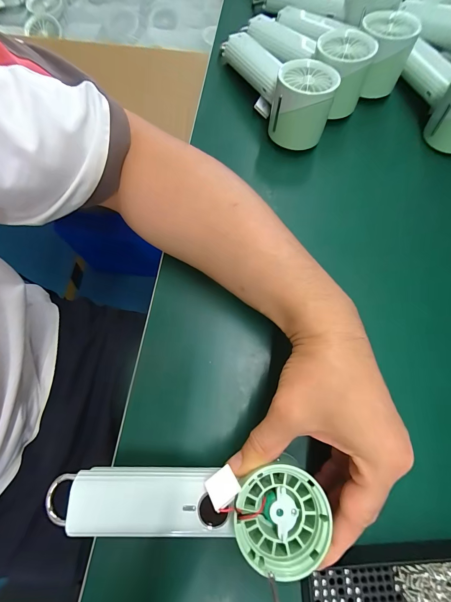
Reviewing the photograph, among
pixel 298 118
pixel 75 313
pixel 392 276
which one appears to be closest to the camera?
pixel 298 118

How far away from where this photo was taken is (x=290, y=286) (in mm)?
198

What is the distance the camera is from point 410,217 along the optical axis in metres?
0.336

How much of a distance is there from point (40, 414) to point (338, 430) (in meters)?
0.376

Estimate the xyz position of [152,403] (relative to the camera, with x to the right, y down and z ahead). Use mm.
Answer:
(-67, 93, 253)

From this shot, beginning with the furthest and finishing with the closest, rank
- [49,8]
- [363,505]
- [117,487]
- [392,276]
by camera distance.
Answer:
1. [49,8]
2. [392,276]
3. [117,487]
4. [363,505]

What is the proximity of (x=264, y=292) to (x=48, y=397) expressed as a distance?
13.83 inches

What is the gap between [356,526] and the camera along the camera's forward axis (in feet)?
0.553

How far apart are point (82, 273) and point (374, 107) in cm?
105.6

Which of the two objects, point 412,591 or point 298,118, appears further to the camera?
point 298,118

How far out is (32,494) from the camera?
12.56 inches

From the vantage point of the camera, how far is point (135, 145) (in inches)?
9.27

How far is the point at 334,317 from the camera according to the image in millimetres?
188

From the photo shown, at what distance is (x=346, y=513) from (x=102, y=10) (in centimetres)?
85.0

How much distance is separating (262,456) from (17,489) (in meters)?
0.312

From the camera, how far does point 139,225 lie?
257mm

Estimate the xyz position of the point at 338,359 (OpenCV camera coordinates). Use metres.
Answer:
(0.073, 0.038, 0.179)

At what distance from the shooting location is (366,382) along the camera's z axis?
0.569 feet

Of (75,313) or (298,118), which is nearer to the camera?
(298,118)

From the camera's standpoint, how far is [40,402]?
365mm

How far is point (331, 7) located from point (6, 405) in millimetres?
609

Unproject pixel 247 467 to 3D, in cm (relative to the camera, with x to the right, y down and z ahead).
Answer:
(1.5, 11.4, 19.0)

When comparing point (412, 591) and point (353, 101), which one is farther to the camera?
point (353, 101)
